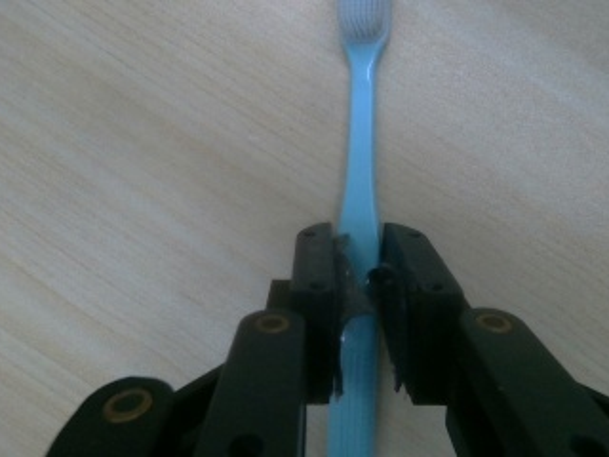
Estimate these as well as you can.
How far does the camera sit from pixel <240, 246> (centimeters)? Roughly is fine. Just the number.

12

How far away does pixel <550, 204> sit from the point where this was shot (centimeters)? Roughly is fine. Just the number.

11

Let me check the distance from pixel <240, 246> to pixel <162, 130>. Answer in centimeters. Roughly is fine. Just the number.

4

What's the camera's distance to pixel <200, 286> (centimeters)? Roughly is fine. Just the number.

13

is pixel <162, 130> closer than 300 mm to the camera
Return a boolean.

True

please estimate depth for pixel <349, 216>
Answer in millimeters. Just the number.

99

